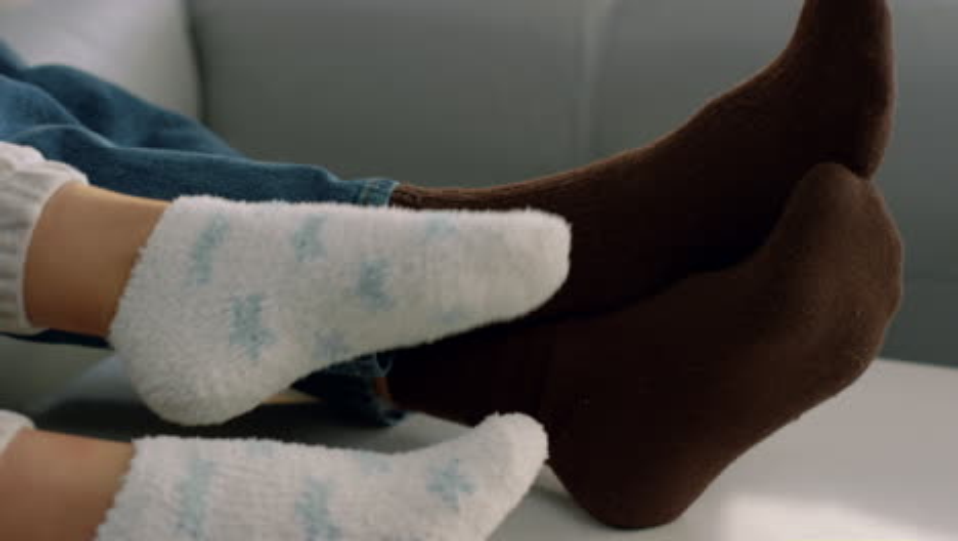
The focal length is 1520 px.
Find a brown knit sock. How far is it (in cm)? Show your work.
Pixel: (684, 359)
Edges: (402, 404), (897, 269)
Size in the image = sqrt((897 - 402)^2 + (404 - 269)^2) = 513 px
Physical size ≈ 27.9 cm
Distance = focal length * physical size / size in the image = 1520 * 27.9 / 513 = 82.7 cm
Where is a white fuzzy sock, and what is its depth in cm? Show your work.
Pixel: (316, 292)
Edges: (111, 333), (570, 238)
Size in the image = sqrt((570 - 111)^2 + (333 - 238)^2) = 469 px
Physical size ≈ 23.9 cm
Distance = focal length * physical size / size in the image = 1520 * 23.9 / 469 = 77.5 cm
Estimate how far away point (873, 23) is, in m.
0.819
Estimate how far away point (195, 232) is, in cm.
78.9
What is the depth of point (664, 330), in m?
0.837
